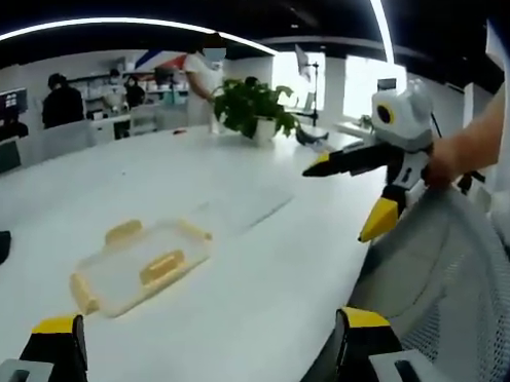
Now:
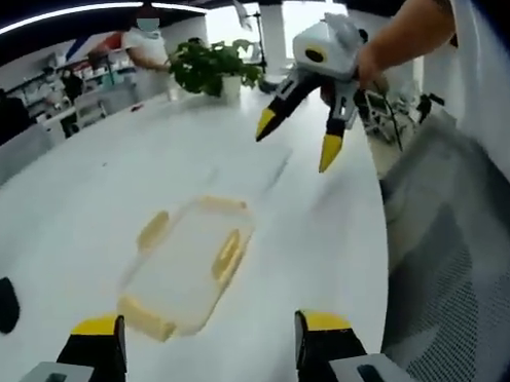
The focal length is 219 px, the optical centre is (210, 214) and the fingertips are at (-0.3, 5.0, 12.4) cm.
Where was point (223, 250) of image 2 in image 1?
[157, 262]
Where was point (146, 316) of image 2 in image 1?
[82, 291]
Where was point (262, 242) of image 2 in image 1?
[206, 271]
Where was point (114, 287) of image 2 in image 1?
[75, 265]
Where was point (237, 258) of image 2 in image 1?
[174, 275]
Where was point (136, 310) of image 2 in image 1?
[78, 284]
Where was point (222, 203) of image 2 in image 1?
[191, 230]
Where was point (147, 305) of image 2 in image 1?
[90, 286]
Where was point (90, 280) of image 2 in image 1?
[65, 255]
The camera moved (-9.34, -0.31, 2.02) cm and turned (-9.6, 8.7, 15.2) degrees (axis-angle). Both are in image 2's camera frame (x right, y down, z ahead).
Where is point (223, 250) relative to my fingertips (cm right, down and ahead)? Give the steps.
Same point in image 1: (157, 262)
Lens distortion: small
Without the rotation = (157, 262) rotated by (9.6, -8.7, -15.2) degrees = (133, 243)
Parallax in x = 133 - 223 = -90 px
Pixels from centre = 133 - 210 = -77 px
Depth = (focal length × move right - pixels from centre × move ahead) / parallax = (219 × (-9.34) - (-77) × 2.02) / (-90) = (-2045.46 - (-155.54)) / (-90) = -1889.92 / (-90) = 21.0 cm
Right of the camera = (x - centre x) × depth / focal length = (223 - 210) × 21.0 / 219 = 1.2 cm
Down from the camera = (y - centre y) × depth / focal length = (250 - 214) × 21.0 / 219 = 3.5 cm
From the fingertips = (right, down, depth) - fingertips = (1.2, 3.5, 21.0) - (-0.3, 5.0, 12.4) = (1.5, -1.5, 8.6) cm
Between the fingers? no
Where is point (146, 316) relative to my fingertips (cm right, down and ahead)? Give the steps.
Same point in image 1: (82, 291)
Lens distortion: too large to triangulate
Depth ≈ 18.4 cm
Right of the camera ≈ -6.0 cm
Down from the camera ≈ 9.6 cm
From the fingertips = (right, down, depth) - fingertips = (-6.0, 9.6, 18.4) - (-0.3, 5.0, 12.4) = (-5.7, 4.6, 6.0) cm
Between the fingers? no
